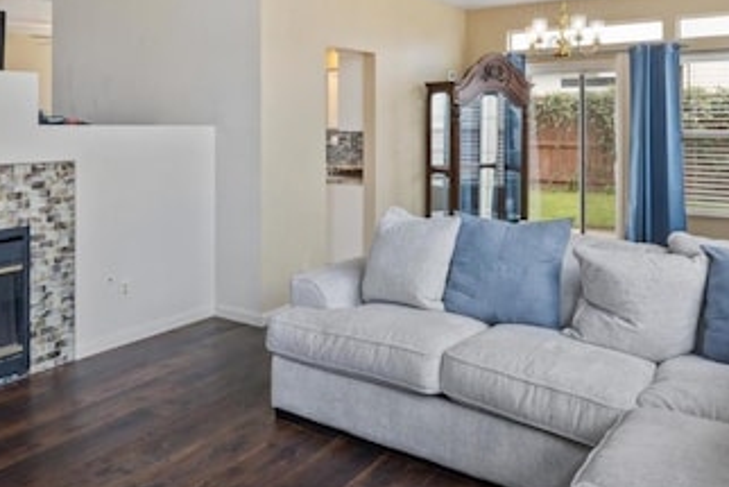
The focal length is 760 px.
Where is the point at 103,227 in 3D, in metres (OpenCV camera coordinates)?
(-1.62, -0.10, 4.50)

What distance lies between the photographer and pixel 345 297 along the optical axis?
12.2 ft

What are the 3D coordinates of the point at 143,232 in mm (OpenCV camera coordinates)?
(-1447, -76, 4799)

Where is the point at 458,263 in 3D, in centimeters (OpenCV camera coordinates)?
(42, 10, 362)

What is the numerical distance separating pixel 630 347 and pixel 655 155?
4219 mm

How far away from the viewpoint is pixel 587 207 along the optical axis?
7209 mm

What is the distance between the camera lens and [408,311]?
3.50 metres

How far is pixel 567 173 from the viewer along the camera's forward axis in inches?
284

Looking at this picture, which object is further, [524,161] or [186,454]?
[524,161]

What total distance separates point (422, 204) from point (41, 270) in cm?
390

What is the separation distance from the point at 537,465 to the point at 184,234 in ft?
10.2

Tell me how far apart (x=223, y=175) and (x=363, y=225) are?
178 centimetres

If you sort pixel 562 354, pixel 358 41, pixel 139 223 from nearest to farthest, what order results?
pixel 562 354, pixel 139 223, pixel 358 41

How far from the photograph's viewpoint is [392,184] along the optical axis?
6737 millimetres

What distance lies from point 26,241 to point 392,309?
207cm

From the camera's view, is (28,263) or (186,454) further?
(28,263)

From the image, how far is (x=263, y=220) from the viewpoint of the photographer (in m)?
5.19

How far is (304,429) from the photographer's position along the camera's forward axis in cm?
347

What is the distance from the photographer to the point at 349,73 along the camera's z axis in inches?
284

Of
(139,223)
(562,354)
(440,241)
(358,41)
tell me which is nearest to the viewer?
(562,354)

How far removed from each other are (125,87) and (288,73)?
1.41m

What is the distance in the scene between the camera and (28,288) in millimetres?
4023

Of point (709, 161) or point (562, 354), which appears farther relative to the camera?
point (709, 161)
